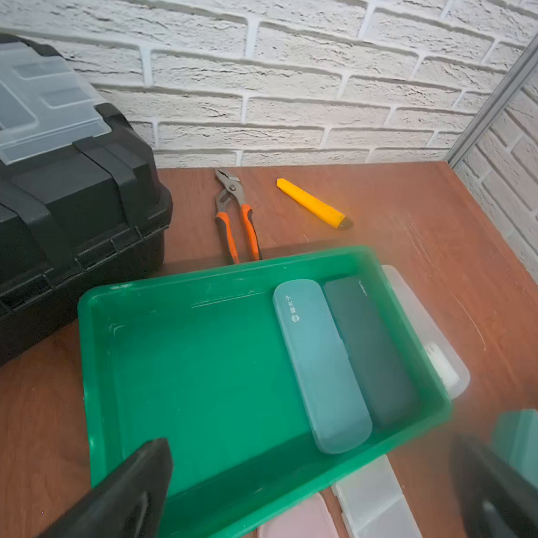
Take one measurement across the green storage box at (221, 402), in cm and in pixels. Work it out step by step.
Actual span ≈ 37.1 cm
Opposite edges: (87, 424), (432, 368)
Apparent span = sqrt((432 - 87)^2 + (424 - 368)^2) = 350 px
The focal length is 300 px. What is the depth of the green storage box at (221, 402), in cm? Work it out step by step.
Distance from the camera = focal length * actual span / apparent span = 300 * 37.1 / 350 = 31.8 cm
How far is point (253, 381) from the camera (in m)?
0.37
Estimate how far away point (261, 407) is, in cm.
35.5
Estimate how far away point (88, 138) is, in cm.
25.1
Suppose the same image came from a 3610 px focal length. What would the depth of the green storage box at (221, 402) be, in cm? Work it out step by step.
Distance from the camera = focal length * actual span / apparent span = 3610 * 37.1 / 350 = 382.7 cm
